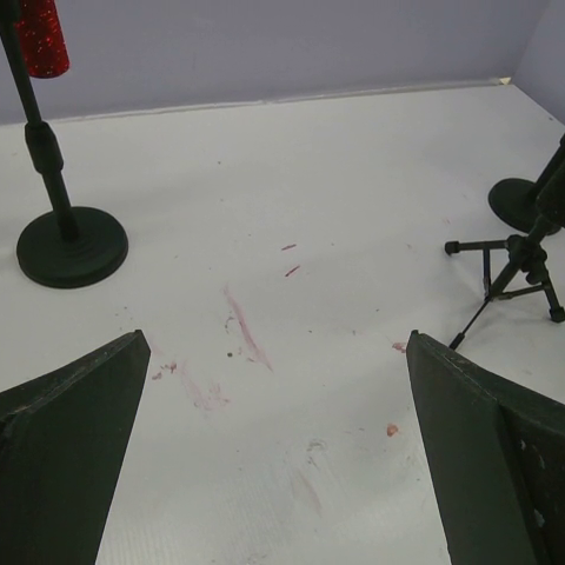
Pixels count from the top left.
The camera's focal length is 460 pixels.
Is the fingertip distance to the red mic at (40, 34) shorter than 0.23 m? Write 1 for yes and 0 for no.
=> 0
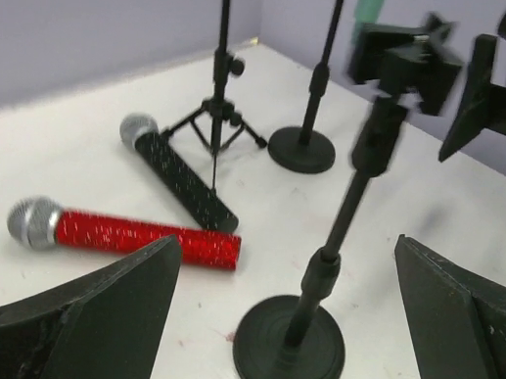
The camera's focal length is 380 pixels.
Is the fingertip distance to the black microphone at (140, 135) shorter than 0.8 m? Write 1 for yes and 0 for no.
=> 1
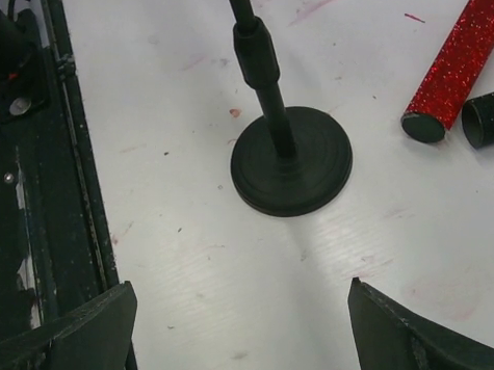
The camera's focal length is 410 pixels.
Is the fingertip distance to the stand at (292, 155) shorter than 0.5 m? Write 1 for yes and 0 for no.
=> 1
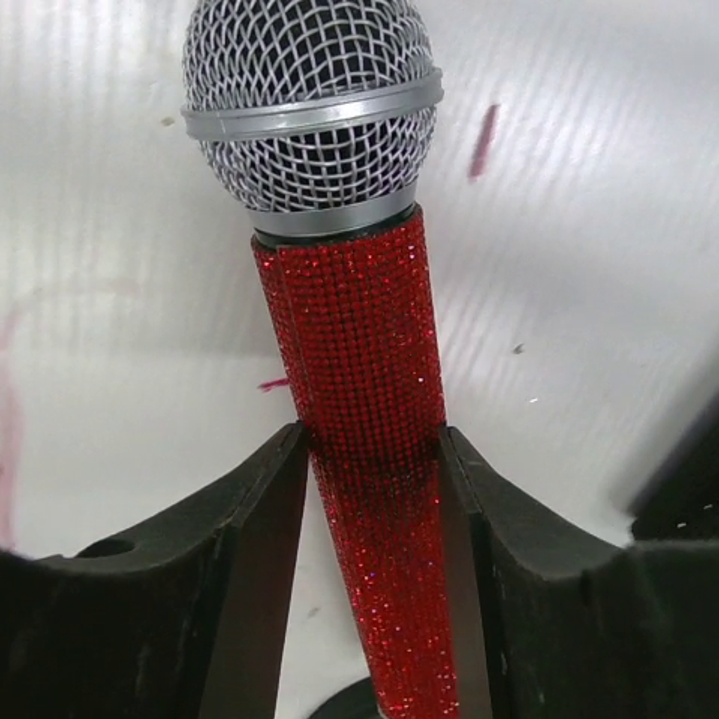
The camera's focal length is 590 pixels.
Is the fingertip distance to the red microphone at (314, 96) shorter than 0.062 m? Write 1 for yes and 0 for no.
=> 0
